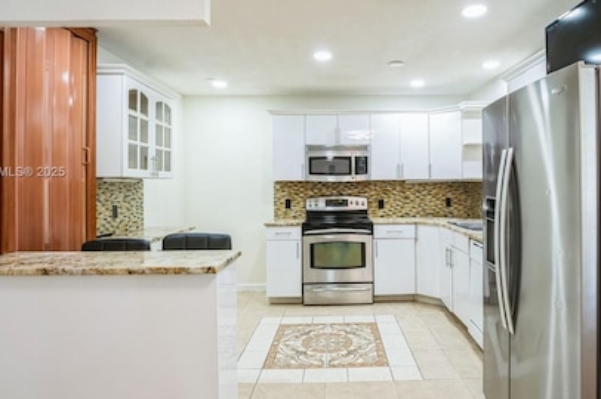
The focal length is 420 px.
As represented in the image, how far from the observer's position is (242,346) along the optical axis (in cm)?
362

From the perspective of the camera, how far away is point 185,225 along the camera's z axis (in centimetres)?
530

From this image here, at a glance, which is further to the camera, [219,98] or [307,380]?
[219,98]

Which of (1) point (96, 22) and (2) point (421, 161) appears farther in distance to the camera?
(2) point (421, 161)

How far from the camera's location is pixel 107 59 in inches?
143

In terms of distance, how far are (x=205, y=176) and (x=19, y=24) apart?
315 cm

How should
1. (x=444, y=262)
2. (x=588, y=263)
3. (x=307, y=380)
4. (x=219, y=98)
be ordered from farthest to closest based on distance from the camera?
1. (x=219, y=98)
2. (x=444, y=262)
3. (x=307, y=380)
4. (x=588, y=263)

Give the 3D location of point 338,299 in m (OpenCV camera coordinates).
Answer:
(0.43, 1.07, 4.67)

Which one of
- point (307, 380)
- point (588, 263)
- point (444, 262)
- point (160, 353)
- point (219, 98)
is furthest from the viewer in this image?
point (219, 98)

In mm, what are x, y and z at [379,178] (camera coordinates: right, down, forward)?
(933, -257, 4835)

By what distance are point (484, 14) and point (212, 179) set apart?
3.67 metres

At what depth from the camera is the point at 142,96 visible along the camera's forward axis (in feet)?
12.7

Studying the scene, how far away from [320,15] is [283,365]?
2.45 m

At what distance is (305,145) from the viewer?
488 cm

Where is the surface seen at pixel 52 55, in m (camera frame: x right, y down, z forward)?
(-1.48, -0.88, 2.70)

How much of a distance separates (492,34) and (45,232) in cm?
318

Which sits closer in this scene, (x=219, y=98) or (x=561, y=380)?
(x=561, y=380)

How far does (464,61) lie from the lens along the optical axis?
355 centimetres

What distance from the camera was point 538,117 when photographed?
171 centimetres

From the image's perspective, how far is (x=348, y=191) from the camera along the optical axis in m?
5.17

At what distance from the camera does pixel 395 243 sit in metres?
4.66

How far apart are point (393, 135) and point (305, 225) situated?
1.44 m

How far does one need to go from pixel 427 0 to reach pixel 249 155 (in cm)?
326
